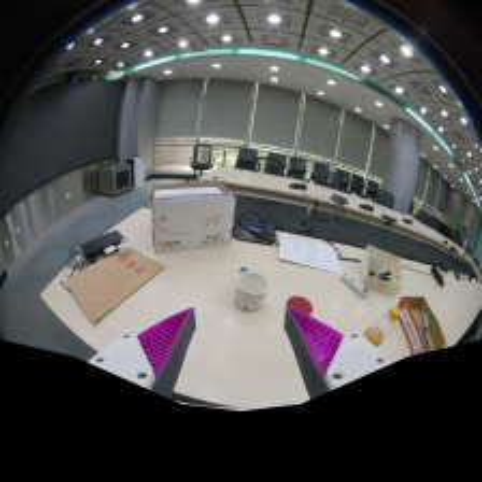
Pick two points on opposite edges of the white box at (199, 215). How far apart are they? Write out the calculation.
Real span ≈ 30.1 cm
Opposite edges: (153, 220), (233, 213)
Span in the image = √((233 - 153)² + (220 - 213)²) = 80 px
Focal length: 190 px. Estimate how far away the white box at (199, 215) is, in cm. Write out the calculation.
Distance = focal length · real span / span in the image = 190 · 30.1 / 80 = 71.5 cm
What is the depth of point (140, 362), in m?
0.069
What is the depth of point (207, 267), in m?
0.669
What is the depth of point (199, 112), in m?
4.158
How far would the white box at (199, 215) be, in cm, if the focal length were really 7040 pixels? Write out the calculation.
Distance = focal length · real span / span in the image = 7040 · 30.1 / 80 = 2648.8 cm
